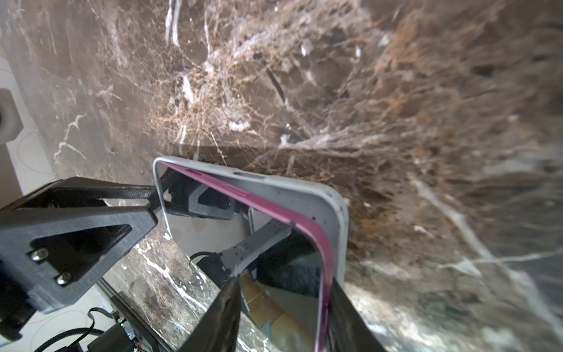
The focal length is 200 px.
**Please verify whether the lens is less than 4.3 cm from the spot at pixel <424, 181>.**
no

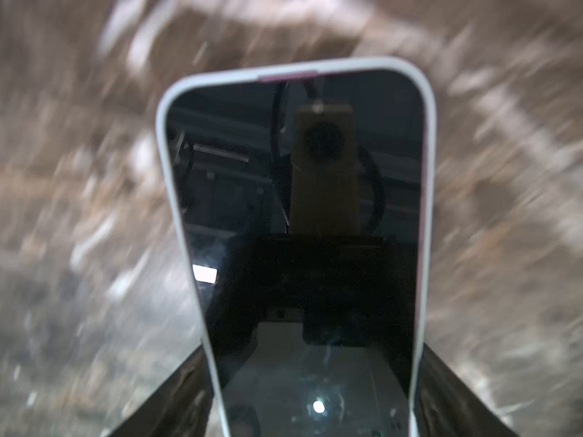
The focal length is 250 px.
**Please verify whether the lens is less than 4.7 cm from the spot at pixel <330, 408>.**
no

